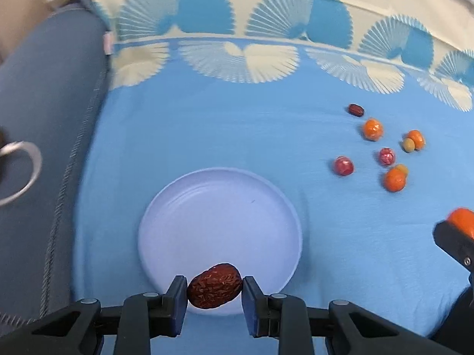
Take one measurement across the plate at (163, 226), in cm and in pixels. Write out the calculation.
Real size ≈ 20.6 cm
Edges: (139, 229), (301, 231)
Size in the image = sqrt((301 - 139)^2 + (231 - 229)^2) = 162 px
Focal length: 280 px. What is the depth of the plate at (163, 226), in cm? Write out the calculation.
Distance = focal length * real size / size in the image = 280 * 20.6 / 162 = 35.6 cm
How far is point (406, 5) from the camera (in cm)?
46.0
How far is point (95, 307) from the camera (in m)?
0.093
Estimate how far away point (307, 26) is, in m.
0.549
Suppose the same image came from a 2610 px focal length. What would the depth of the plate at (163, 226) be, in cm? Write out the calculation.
Distance = focal length * real size / size in the image = 2610 * 20.6 / 162 = 331.9 cm
